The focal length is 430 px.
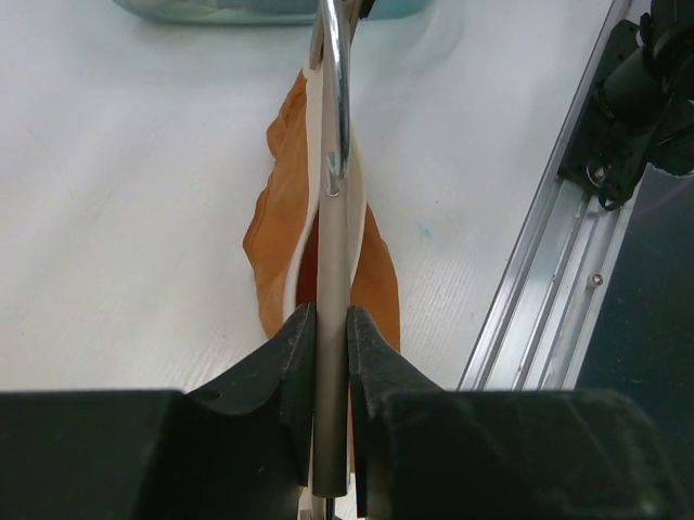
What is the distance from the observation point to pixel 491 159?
0.387 meters

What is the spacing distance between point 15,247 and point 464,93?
40.0 centimetres

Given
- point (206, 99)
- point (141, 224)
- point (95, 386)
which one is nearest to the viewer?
point (95, 386)

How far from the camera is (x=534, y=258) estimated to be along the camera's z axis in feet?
1.214

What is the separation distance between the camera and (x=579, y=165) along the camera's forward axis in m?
0.384

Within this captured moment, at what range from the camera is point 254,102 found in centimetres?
37.0

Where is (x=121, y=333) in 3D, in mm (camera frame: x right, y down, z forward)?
(-169, 50, 313)

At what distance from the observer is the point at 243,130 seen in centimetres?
36.2

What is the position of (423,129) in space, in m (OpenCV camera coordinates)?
(0.067, -0.124, 0.385)

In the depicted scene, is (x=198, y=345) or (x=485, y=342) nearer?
(x=198, y=345)

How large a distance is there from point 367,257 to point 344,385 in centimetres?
19.6

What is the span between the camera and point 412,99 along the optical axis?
39.1cm

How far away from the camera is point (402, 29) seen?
40.8cm

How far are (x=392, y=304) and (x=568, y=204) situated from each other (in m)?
0.203

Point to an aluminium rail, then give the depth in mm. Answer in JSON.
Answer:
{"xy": [542, 249], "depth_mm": 373}

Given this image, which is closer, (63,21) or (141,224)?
(141,224)

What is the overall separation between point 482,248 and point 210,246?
22.6 centimetres

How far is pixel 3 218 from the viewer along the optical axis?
32.1 centimetres
